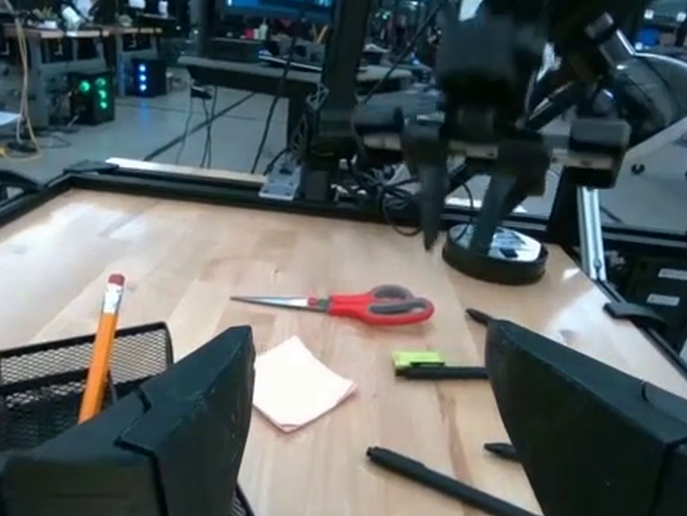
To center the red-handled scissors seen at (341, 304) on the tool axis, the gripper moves 0.3 in right and 6.3 in down.
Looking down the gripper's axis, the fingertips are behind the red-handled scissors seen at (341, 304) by 13.7 in.
